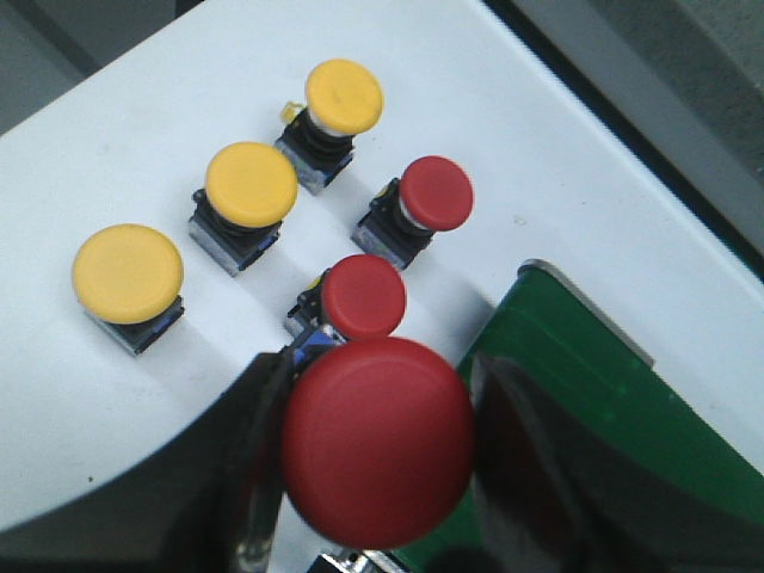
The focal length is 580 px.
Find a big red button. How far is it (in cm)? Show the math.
Position in the image: (377, 439)
Edge pixels: (377, 338), (377, 549)
Size in pixels = 549 - 338 = 211 px
Real size ≈ 3.7 cm
Distance from the camera = focal length · real size / size in pixels = 580 · 3.7 / 211 = 10.2 cm
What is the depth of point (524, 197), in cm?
39.0
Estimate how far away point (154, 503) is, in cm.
6.7
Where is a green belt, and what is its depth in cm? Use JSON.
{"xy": [597, 394], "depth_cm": 28.2}
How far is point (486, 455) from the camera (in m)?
0.110
